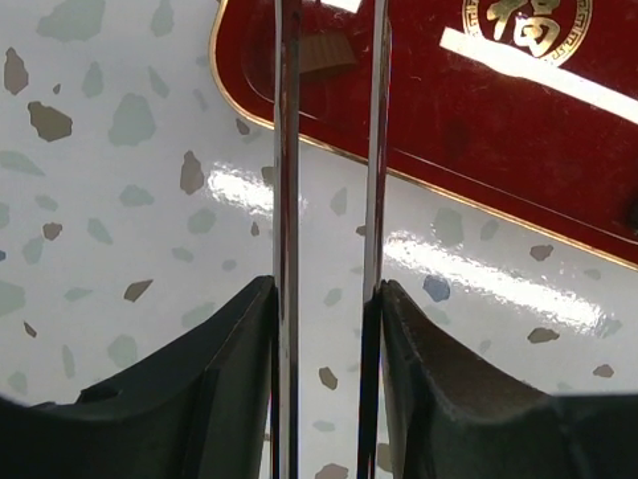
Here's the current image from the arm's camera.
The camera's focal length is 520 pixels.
the red tray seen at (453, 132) lateral offset from the jaws: right by 5.3 centimeters
fingertip distance (the small brown chocolate): 10.3 centimeters
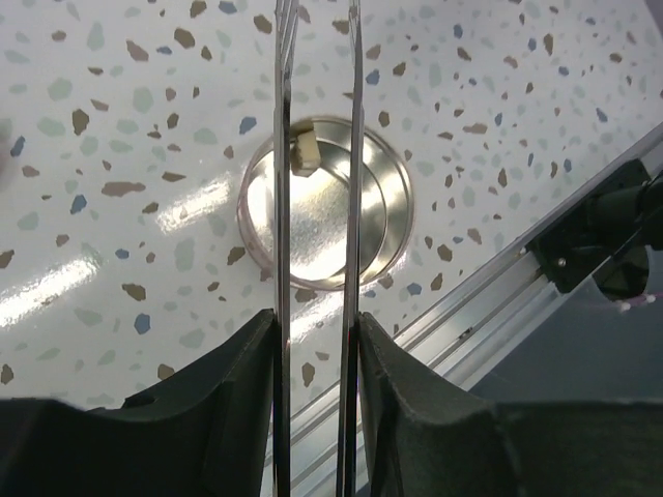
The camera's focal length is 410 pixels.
the tin seen at (387, 223) lateral offset from the jaws: right by 5.3 centimeters
